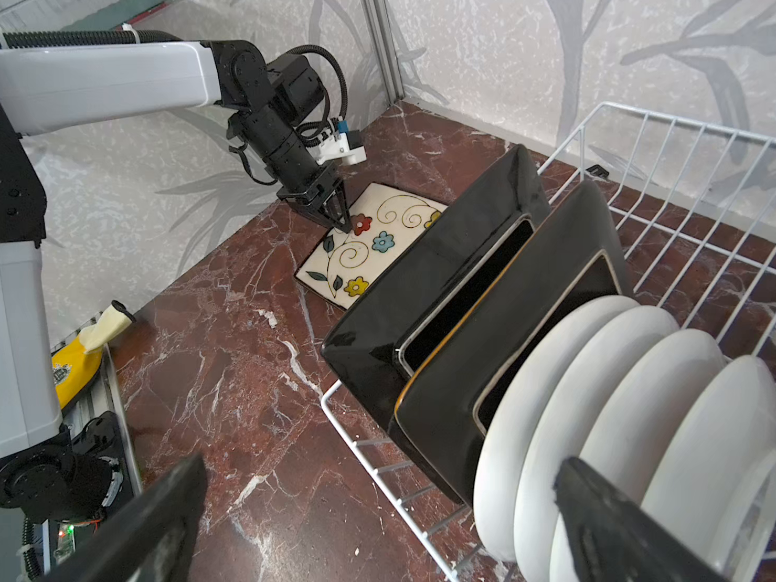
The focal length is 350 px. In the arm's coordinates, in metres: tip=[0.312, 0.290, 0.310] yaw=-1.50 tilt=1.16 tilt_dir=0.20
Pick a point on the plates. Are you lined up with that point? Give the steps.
Plates: at (594, 389)
Going straight down, the gripper lands at: (467, 542)
Gap right in the image: about 0.094 m
Gap up in the image: about 0.053 m
Image right, in the arm's axes = (cos(yaw), sin(yaw)) = (cos(-1.50), sin(-1.50)) = (0.071, -0.997)
Image up, in the arm's axes = (-sin(yaw), cos(yaw)) = (0.997, 0.071)
Move = gap right * image right + gap up * image up = 0.094 * (0.071, -0.997) + 0.053 * (0.997, 0.071) = (0.060, -0.090) m
Goal = tip + move = (0.312, 0.290) + (0.060, -0.090) = (0.372, 0.200) m
Distance to move = sqrt(0.060^2 + (-0.090)^2) = 0.108 m
Lined up (within 0.02 m)? 0.108 >= 0.02, so no
